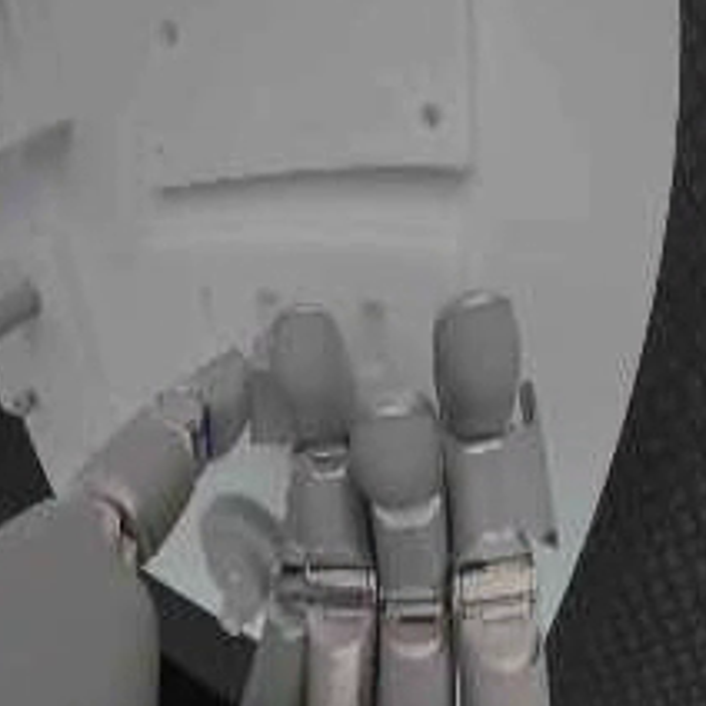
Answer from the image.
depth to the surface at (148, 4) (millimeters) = 127
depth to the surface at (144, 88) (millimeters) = 138
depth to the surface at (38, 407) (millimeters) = 239
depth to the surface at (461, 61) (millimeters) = 106
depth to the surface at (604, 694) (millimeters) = 162
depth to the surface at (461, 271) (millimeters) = 124
